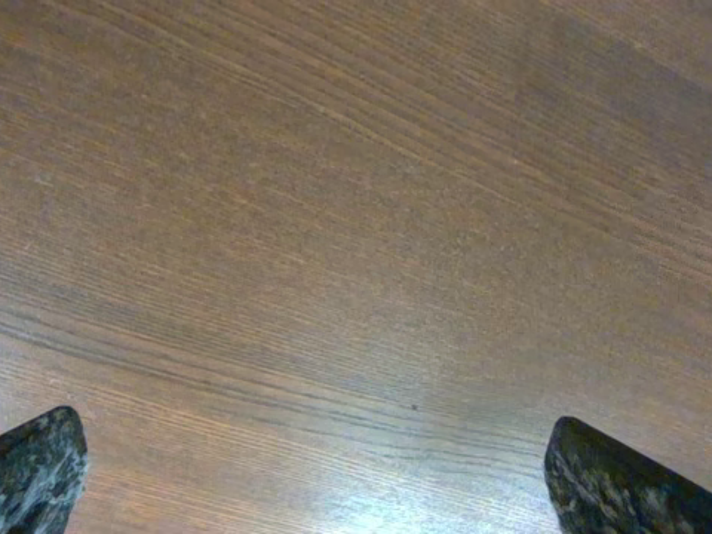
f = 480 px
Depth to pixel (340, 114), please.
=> 25.6 cm
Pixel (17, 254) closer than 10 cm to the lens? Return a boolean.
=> False
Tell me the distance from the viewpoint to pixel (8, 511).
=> 6.8 cm
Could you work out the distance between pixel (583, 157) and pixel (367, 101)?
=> 13.4 cm
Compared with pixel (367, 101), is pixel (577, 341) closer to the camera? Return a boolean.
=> False
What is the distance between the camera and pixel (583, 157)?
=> 29.1 cm
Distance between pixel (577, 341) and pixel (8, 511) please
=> 31.0 cm
